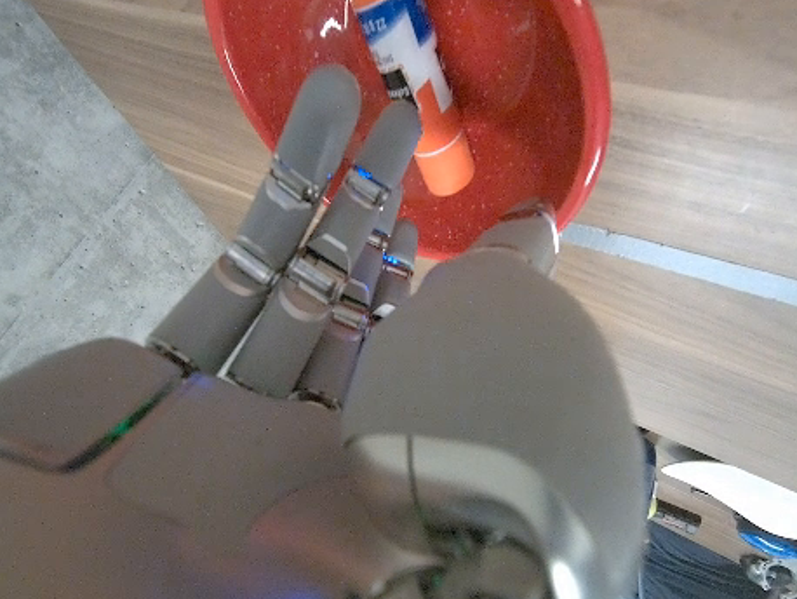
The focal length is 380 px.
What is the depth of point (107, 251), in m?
0.430
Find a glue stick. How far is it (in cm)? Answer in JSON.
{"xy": [399, 33], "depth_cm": 14.9}
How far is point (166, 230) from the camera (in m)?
0.487
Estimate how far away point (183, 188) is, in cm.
48.3
